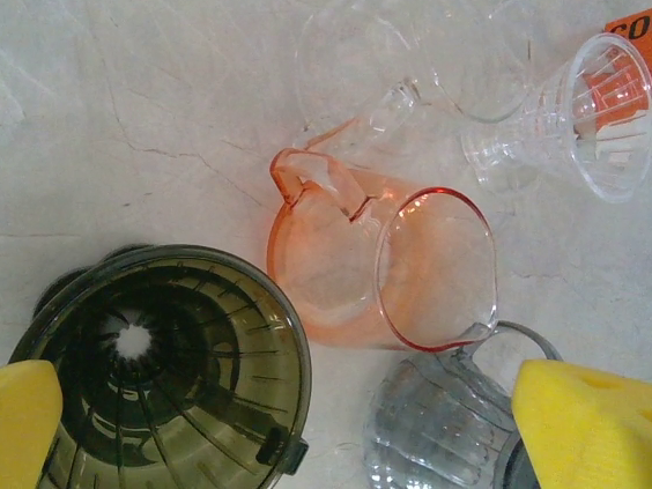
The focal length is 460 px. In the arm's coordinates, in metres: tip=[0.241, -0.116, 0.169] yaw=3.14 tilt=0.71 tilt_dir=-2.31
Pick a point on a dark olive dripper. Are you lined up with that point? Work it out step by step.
Dark olive dripper: pixel (168, 373)
Where the gripper would land if it went straight down: (142, 305)
Offset right in the image ≈ 0.014 m
Offset up in the image ≈ -0.035 m
Image right, in the arm's axes = (cos(yaw), sin(yaw)) = (cos(3.14), sin(3.14)) = (-1.000, 0.002)
Image up, in the arm's axes = (-sin(yaw), cos(yaw)) = (-0.002, -1.000)
Move = offset right · image right + offset up · image up = 0.014 · (-1.000, 0.002) + (-0.035) · (-0.002, -1.000) = (-0.014, 0.035) m
Goal = tip + move = (0.241, -0.116) + (-0.014, 0.035) = (0.227, -0.081) m
Distance to move = √((-0.014)² + 0.035²) = 0.038 m
Lined up (within 0.02 m)? 0.038 ≥ 0.02, so no
